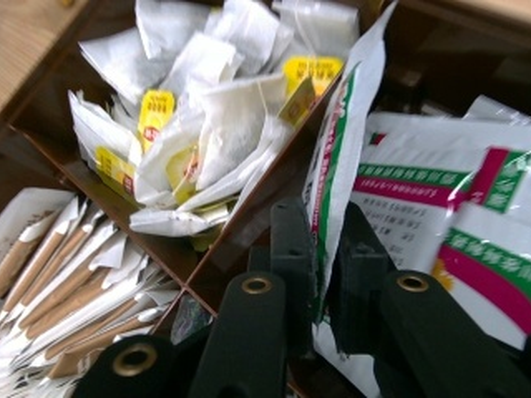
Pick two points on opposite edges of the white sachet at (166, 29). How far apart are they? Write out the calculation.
Physical span ≈ 3.0 cm
Endpoints: (138, 29), (201, 29)
Apparent span = 201 − 138 = 63 px
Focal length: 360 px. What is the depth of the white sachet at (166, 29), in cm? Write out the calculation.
Distance = focal length × physical span ÷ apparent span = 360 × 3.0 ÷ 63 = 17.1 cm
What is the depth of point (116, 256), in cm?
15.1
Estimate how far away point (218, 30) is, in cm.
16.7
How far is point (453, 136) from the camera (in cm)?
12.9
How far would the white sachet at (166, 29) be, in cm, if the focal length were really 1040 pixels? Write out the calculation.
Distance = focal length × physical span ÷ apparent span = 1040 × 3.0 ÷ 63 = 49.5 cm
